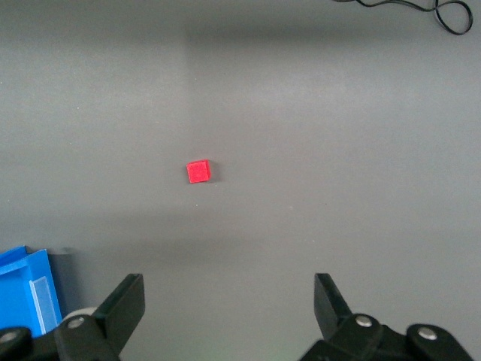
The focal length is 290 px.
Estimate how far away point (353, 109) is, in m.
0.55
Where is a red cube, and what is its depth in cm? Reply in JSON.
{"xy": [198, 169], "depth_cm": 55.6}
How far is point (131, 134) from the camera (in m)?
0.56
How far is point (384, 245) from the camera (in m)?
0.60
